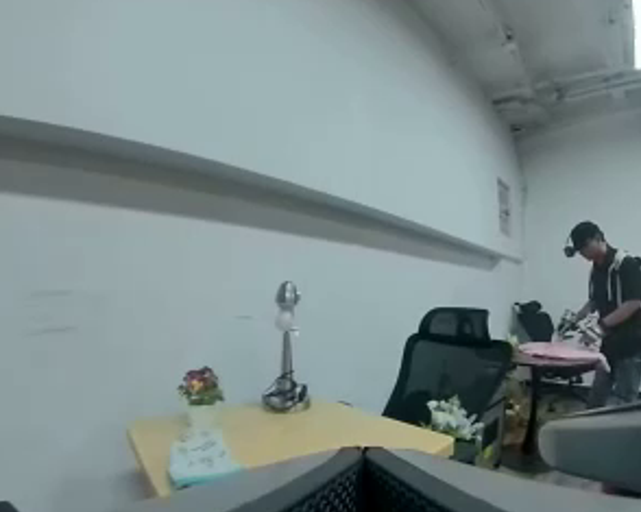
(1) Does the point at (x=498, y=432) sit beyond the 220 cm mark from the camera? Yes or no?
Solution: no
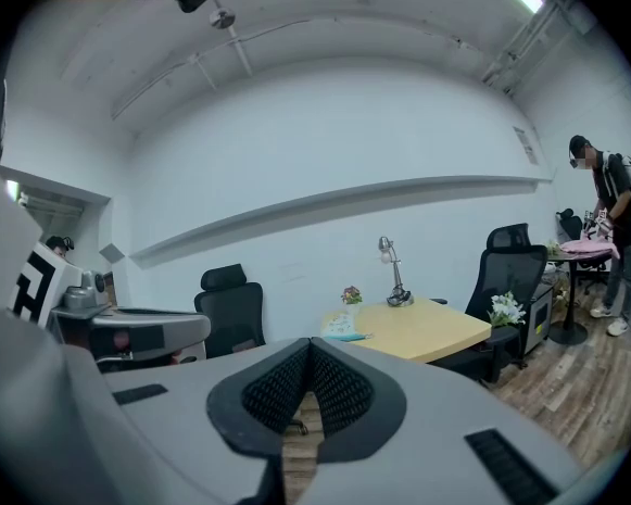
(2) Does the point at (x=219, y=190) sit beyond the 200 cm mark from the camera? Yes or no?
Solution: no
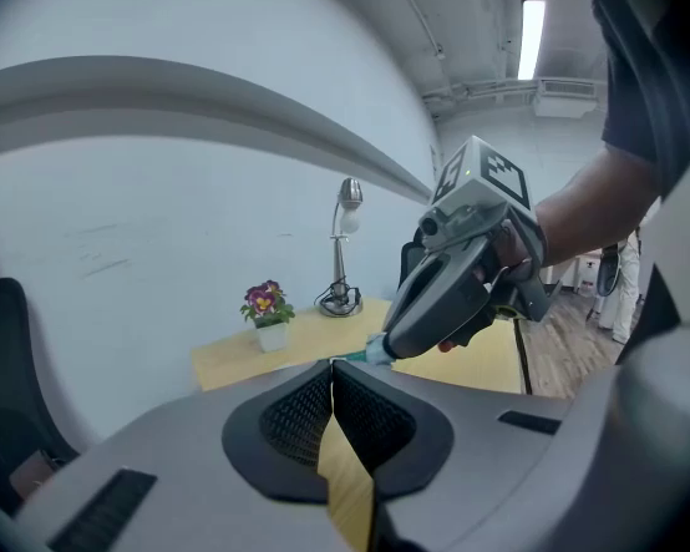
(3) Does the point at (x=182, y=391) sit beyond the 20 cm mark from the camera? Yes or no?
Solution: yes
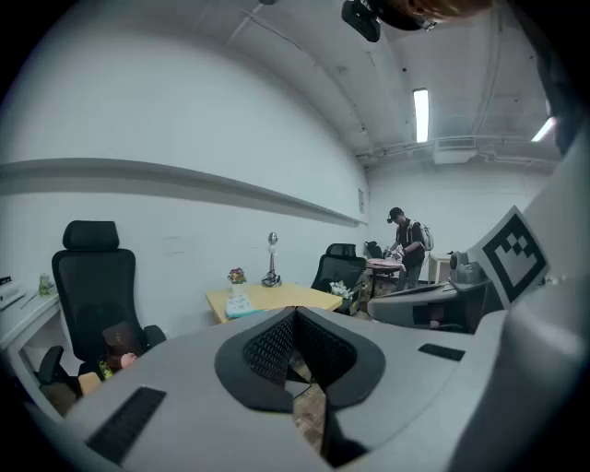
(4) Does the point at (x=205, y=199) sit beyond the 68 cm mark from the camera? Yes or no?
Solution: yes
